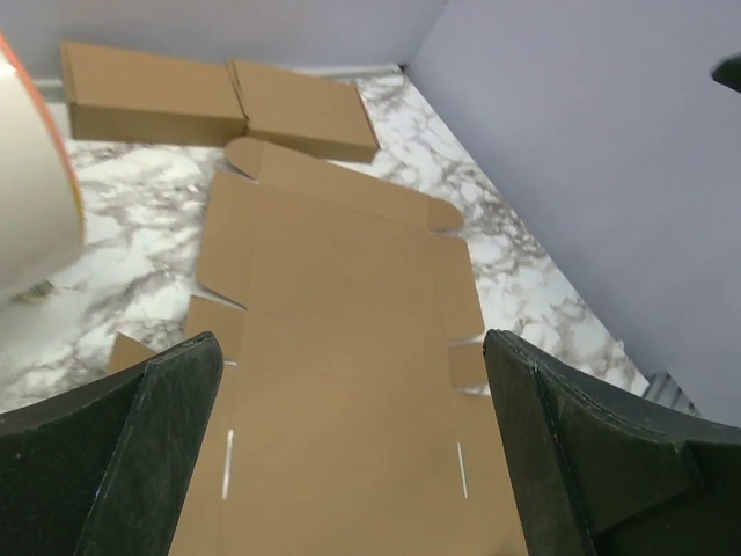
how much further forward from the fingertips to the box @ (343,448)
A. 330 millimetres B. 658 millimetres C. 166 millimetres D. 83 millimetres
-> D. 83 millimetres
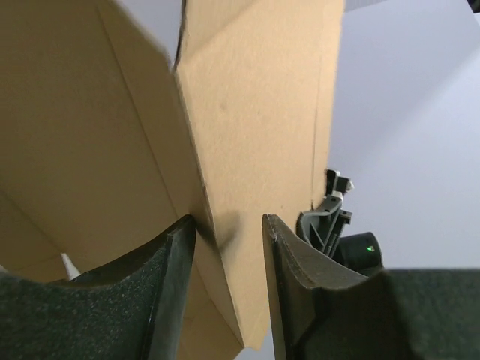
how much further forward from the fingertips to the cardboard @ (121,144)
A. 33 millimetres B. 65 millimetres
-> A. 33 millimetres
